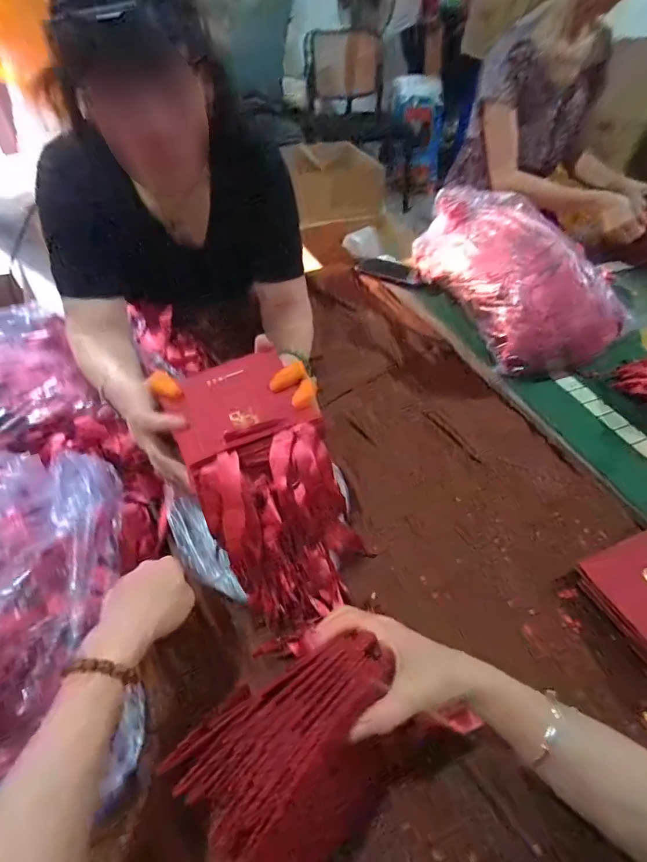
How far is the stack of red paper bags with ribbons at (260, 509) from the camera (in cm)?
43.2
